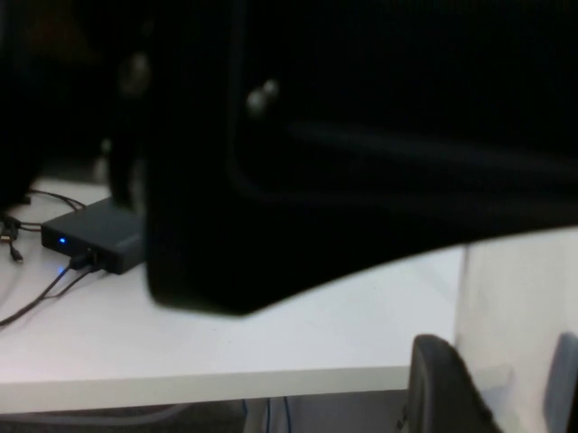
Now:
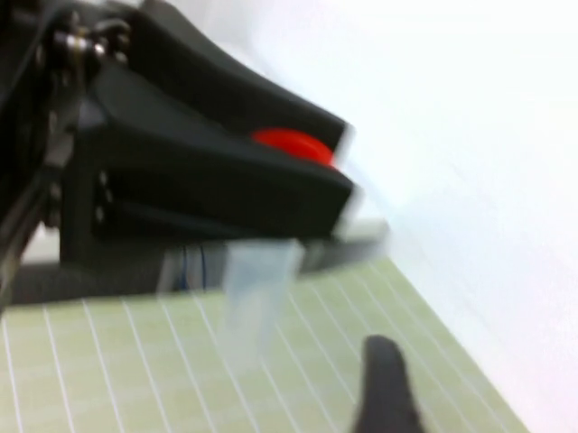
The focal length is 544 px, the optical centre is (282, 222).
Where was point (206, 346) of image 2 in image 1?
out of view
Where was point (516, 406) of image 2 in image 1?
out of view
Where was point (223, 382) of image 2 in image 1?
out of view
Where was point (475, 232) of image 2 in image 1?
out of view
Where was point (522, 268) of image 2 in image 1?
out of view
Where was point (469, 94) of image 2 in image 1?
out of view
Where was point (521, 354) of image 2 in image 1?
out of view
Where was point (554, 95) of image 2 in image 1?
out of view
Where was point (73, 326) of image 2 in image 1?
out of view
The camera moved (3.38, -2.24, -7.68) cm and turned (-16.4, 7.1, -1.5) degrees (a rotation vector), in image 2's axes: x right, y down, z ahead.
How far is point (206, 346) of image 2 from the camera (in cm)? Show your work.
Same point in image 1: out of view, so can't triangulate
Depth ≈ 63.9 cm
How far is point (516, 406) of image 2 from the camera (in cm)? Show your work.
Same point in image 1: out of view, so can't triangulate
Depth ≈ 67.6 cm
